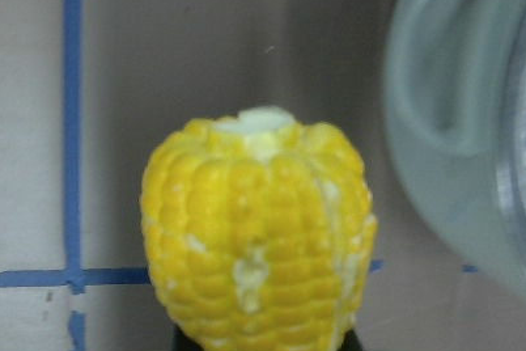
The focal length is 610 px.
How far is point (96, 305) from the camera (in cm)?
36.8
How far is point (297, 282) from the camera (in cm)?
12.9
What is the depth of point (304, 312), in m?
0.130
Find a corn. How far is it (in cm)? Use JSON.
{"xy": [259, 224], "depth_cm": 12.8}
